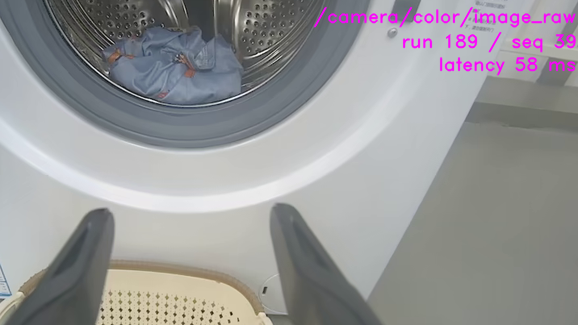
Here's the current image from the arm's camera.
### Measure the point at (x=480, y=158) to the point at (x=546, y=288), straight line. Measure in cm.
Approximately 42.8 centimeters.

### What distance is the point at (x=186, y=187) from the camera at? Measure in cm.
Estimated at 43.2 centimeters.

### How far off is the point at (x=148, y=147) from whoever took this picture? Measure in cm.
The depth is 39.7 centimeters.

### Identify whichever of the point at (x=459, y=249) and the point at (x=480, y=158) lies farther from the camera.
Farther: the point at (x=480, y=158)

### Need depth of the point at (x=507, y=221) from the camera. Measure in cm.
About 92.7 centimeters.

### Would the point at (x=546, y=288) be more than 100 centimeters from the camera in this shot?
No.

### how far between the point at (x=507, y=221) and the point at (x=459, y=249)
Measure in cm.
I get 17.5 centimeters.

